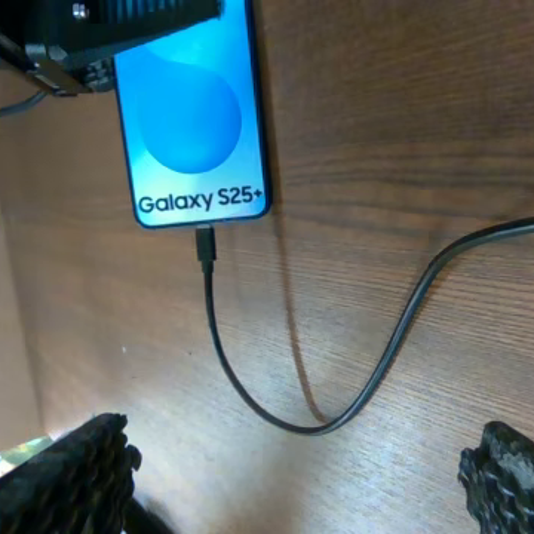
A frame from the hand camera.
Tell me the horizontal and vertical moves to align the end effector with the phone. In centimetres, please. Roughly is fine. Don't use digits.
Left by six centimetres and up by six centimetres.
How far ahead of the fingertips is the phone, measured along the gripper's pointing direction? In centimetres, please. Roughly is fine. Don't use digits.
Nineteen centimetres.
